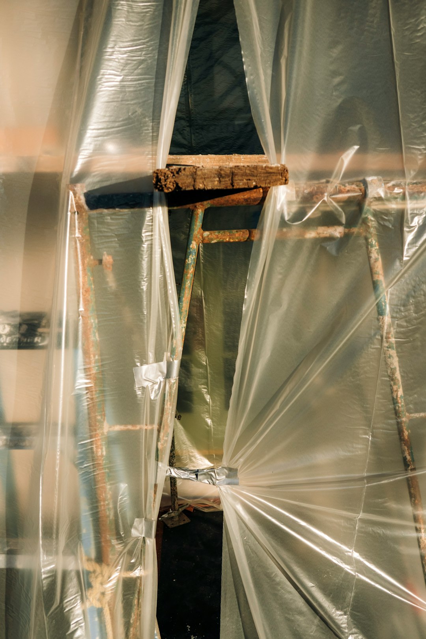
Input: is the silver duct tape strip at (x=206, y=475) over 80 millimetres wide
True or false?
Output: False
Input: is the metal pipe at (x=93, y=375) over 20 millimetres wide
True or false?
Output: True
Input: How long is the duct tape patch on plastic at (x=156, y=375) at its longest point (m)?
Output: Approx. 0.104 metres
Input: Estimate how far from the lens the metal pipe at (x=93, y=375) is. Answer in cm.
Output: Approx. 121.9 centimetres
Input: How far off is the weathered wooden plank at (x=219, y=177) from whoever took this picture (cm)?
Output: Approx. 114.9 centimetres
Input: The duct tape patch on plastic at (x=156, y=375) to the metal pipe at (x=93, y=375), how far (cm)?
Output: Approx. 13.1 centimetres
